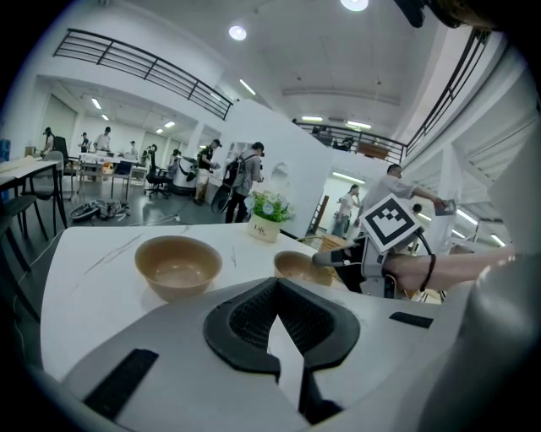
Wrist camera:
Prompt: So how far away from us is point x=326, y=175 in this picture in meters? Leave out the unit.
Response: 2.47

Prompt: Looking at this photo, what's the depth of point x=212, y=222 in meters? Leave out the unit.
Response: 2.19

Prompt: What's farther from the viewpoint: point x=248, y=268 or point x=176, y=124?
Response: point x=176, y=124

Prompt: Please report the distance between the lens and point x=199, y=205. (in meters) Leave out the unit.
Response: 2.80

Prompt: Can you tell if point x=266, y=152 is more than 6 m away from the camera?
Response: No

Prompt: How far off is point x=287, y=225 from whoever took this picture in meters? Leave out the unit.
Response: 2.77

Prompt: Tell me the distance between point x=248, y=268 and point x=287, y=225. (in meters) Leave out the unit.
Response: 2.54

